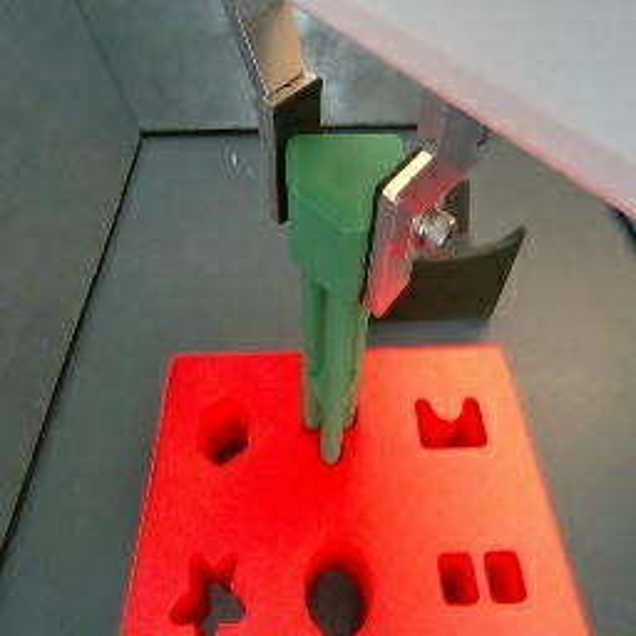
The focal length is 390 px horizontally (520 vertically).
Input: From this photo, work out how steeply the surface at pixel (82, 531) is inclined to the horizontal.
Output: About 0 deg
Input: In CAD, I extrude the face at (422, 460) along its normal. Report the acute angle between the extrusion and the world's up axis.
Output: About 0 deg
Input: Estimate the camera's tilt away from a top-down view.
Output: About 39 deg
